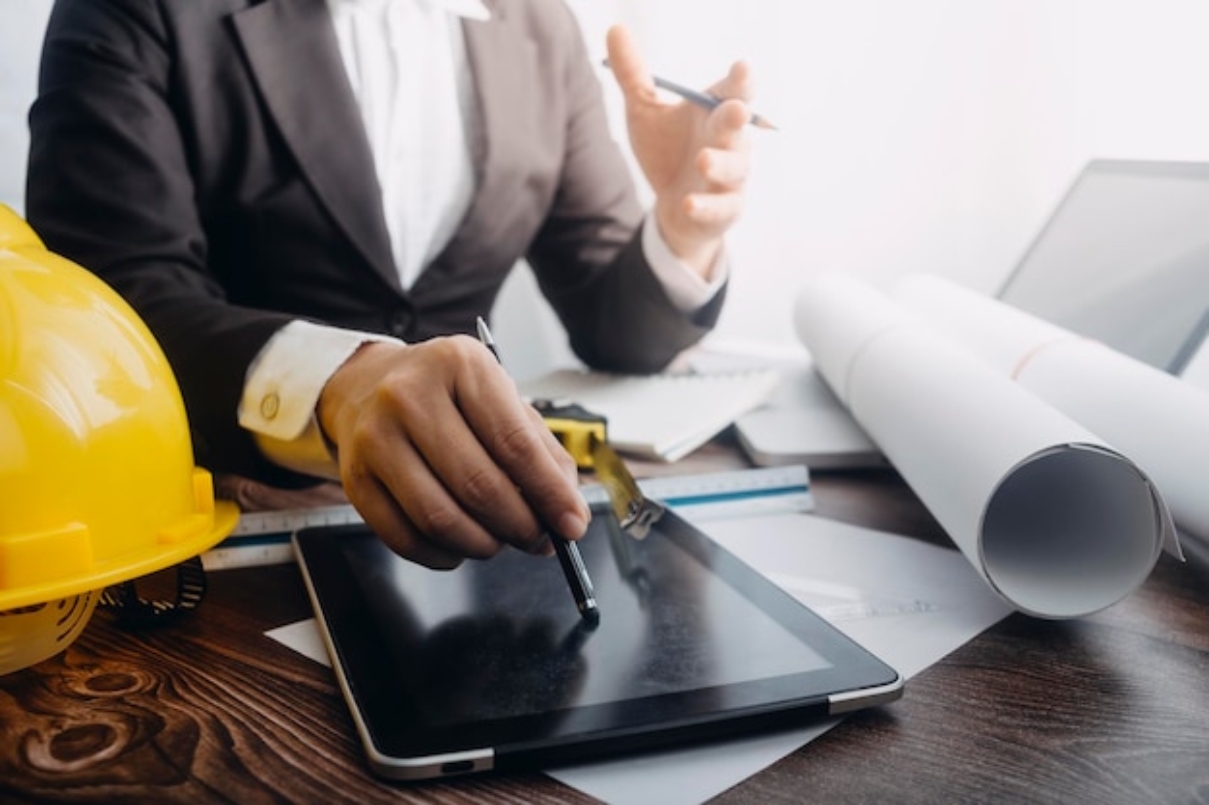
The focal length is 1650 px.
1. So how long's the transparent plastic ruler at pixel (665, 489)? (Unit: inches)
I'd guess 12.0 in.
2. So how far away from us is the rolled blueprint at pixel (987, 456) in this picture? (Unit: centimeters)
Maybe 70.0 cm.
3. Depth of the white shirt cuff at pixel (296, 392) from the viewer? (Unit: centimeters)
74.1 cm, roughly.
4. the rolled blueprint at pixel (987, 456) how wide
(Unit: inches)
About 2.7 in.
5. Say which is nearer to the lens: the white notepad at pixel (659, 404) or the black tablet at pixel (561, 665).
The black tablet, by the look of it.
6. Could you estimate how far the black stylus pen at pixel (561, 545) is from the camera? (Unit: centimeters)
The black stylus pen at pixel (561, 545) sits about 65.6 cm away.
